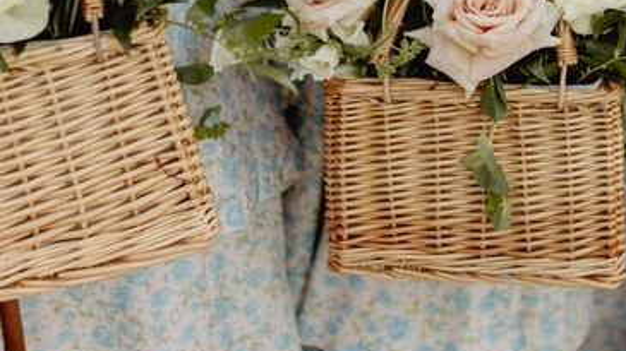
sensor-to-flower arrangement at pixel column 484, row 14 distance ... 5 ft
lens-to-basket rim at pixel column 448, row 84 distance ... 5 ft
less depth (the point at column 203, row 295 vs the point at column 19, row 252) ... The point at column 19, row 252
the point at column 469, row 7 camera range ... 5 ft
the wicker basket at pixel column 445, row 202 depth from viewpoint ... 5 ft
the green stem trailing from basket at pixel column 487, row 156 observed depth ... 5 ft
sensor-to-point at column 366, row 201 distance ... 5 ft
